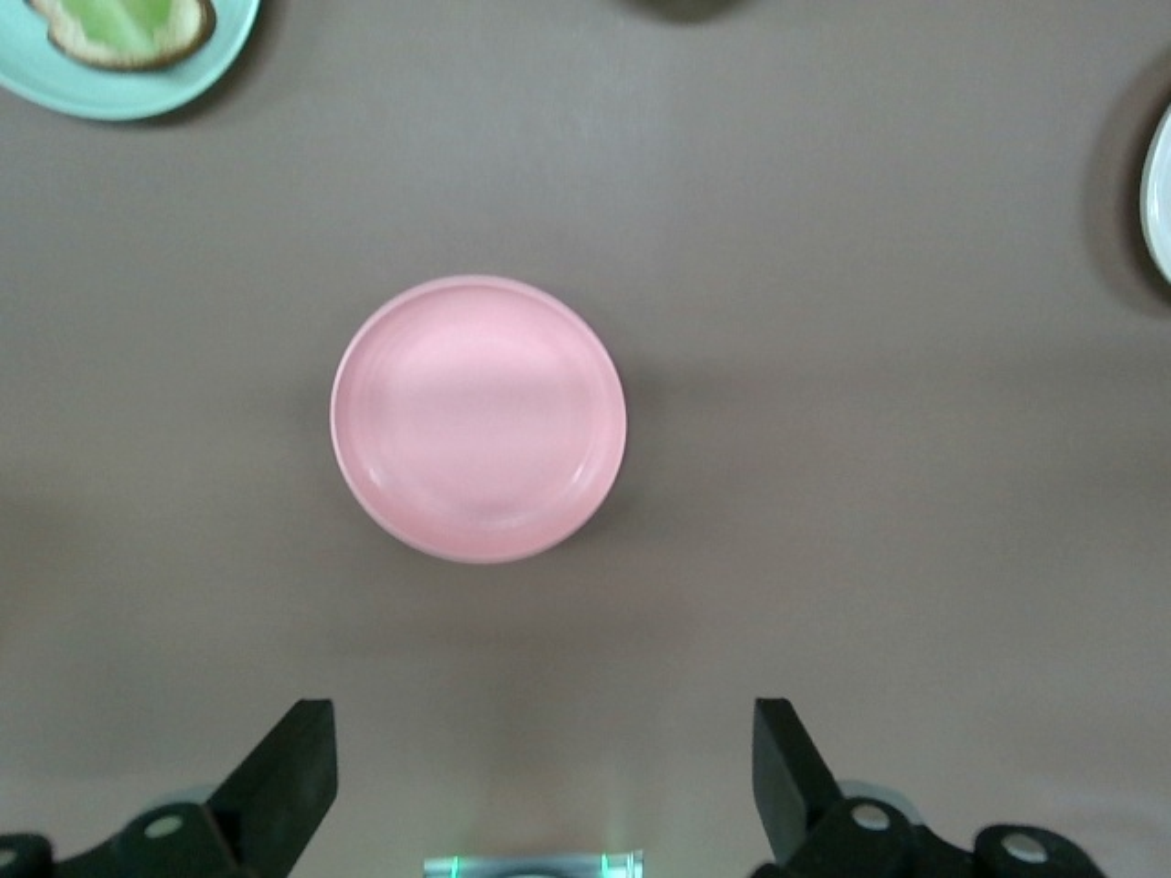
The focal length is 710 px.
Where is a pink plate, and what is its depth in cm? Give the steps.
Location: (480, 417)
Edges: (330, 420), (626, 420)
Size in pixels = 626 - 330 = 296 px
True size ≈ 19.7 cm
Depth = focal length · true size / size in pixels = 710 · 19.7 / 296 = 47.3 cm
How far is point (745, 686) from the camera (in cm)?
57.6
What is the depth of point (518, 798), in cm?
59.7
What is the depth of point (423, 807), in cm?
59.4
